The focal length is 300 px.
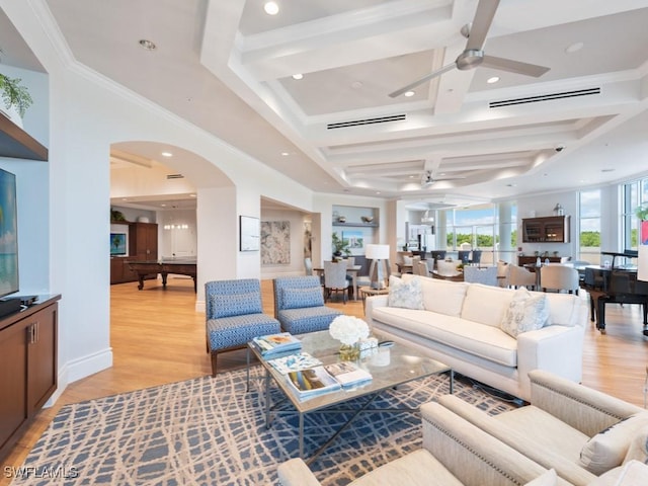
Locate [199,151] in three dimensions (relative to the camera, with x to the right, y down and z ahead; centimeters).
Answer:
(-189, -140, 461)

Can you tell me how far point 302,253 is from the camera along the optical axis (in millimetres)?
11430

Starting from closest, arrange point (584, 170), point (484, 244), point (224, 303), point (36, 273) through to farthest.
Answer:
point (36, 273) < point (224, 303) < point (584, 170) < point (484, 244)

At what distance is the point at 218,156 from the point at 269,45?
271cm

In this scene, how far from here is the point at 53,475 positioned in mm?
1791

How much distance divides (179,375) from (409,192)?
8486mm

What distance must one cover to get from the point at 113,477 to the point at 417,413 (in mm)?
2073

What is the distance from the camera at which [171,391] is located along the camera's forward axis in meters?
2.74

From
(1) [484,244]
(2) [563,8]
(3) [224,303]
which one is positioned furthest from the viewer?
(1) [484,244]

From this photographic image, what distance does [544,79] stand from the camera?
3.44 metres

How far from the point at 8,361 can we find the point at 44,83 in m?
2.21

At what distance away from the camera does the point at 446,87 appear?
3.21 metres

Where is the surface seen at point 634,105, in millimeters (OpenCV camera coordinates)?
(3528, -1560, 3432)

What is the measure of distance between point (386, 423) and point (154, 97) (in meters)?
4.16

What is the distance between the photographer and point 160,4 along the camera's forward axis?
7.04ft

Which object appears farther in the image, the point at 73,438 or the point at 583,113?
the point at 583,113

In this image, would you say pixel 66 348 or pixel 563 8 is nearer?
pixel 563 8

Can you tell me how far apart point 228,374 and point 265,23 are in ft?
10.8

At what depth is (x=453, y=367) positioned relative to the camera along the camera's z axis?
2910 millimetres

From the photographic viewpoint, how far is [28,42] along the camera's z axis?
2.21 metres

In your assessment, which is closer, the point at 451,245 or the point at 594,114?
the point at 594,114

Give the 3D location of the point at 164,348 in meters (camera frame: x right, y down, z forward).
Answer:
(-2.03, 1.35, 3.85)

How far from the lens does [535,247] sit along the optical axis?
10.2 m
